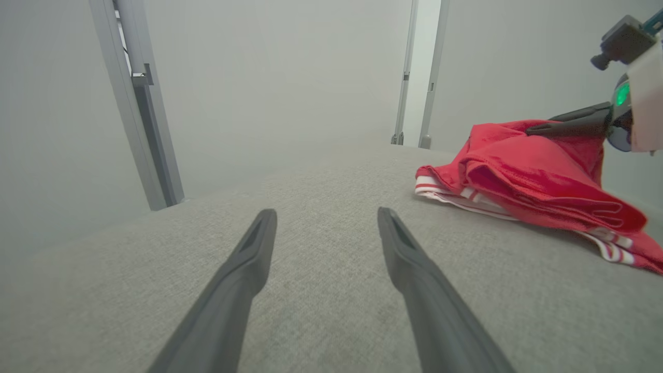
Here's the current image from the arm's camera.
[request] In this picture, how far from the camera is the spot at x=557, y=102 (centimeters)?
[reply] about 75.1 cm
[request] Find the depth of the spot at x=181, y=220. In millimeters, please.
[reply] about 222 mm
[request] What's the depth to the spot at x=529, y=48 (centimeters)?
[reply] about 75.3 cm
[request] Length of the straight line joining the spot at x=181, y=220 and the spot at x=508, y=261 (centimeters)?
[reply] about 26.1 cm
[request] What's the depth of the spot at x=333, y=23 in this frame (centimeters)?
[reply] about 68.6 cm
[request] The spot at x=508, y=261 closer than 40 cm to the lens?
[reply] yes
